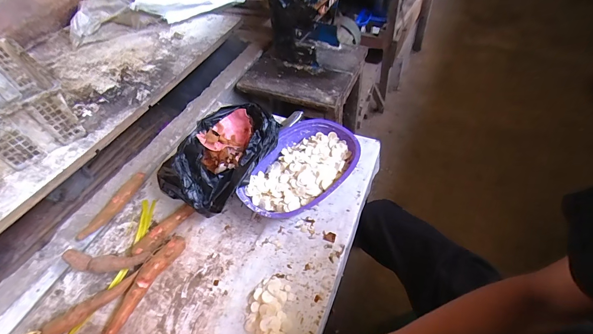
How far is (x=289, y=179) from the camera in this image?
66.1cm

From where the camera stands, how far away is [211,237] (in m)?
0.65

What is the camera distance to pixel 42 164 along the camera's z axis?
79.4 cm

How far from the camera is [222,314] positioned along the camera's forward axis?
1.777 feet

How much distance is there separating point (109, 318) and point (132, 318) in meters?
0.05

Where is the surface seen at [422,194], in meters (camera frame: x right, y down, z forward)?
(0.644, 0.139, 1.468)

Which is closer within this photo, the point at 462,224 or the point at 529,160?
the point at 462,224

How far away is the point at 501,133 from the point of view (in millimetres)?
1595

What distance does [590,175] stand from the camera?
1480 millimetres

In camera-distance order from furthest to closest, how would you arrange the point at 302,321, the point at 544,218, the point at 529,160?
the point at 529,160 → the point at 544,218 → the point at 302,321

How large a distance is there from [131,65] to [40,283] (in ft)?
2.59

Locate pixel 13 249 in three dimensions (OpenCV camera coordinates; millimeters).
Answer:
(-1226, 357, 1271)

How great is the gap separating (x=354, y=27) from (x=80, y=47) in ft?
3.84

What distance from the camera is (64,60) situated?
1.15 m

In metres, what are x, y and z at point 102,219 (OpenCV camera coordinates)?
(-0.457, 0.123, 0.690)

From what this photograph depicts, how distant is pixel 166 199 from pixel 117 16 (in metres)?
1.01

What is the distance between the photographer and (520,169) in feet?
5.04

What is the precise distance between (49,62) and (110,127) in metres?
0.59

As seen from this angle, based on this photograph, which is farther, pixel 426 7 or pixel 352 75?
pixel 426 7

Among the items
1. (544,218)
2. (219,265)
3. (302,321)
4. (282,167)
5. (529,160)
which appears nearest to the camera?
(302,321)

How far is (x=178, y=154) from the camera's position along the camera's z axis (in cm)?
62.1

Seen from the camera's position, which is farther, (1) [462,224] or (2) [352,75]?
(1) [462,224]

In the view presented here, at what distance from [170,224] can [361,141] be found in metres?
0.51
